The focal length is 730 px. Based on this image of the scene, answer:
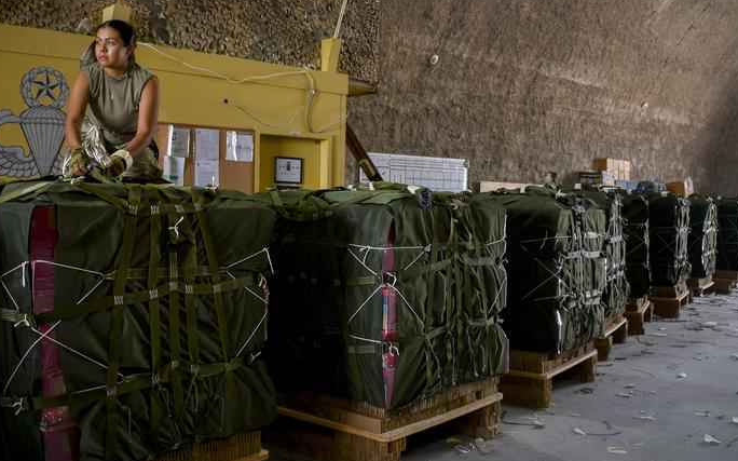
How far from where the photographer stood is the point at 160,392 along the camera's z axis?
10.2ft

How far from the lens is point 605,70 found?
16.5 metres

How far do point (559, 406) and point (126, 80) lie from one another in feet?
12.4

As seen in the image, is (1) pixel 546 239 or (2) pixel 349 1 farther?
(2) pixel 349 1

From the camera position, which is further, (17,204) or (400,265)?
(400,265)

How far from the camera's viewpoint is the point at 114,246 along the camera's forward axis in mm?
2944

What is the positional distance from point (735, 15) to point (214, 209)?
19678mm

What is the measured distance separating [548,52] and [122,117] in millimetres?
12058

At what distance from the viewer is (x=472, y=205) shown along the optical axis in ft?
15.0

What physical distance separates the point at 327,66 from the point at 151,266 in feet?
21.0

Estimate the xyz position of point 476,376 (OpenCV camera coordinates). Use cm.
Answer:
(66, 89, 450)

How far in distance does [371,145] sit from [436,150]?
159 cm

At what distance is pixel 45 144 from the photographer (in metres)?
6.62

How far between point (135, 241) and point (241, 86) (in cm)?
539

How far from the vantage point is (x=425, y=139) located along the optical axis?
1243cm

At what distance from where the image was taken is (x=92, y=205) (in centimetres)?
285

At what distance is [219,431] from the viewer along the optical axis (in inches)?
130

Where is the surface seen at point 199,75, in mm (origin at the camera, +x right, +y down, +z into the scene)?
(-1815, -1660, 7686)

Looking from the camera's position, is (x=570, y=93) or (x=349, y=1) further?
(x=570, y=93)

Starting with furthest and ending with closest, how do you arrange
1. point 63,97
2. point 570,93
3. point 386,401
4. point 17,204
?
point 570,93 → point 63,97 → point 386,401 → point 17,204

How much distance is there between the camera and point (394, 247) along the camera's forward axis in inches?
154

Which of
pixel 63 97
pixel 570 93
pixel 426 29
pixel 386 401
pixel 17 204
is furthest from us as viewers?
pixel 570 93

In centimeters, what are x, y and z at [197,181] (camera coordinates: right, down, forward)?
(-185, -53, 782)
